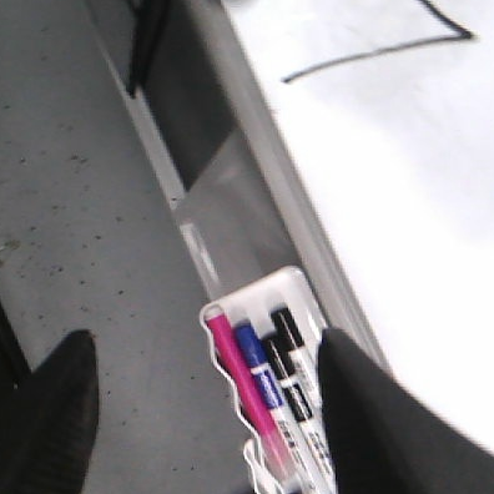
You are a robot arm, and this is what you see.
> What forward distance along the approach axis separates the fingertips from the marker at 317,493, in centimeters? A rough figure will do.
Roughly 24 cm ahead of the tips.
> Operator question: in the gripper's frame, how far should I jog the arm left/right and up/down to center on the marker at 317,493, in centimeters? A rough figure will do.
Shift 7 cm to the right and 27 cm down.
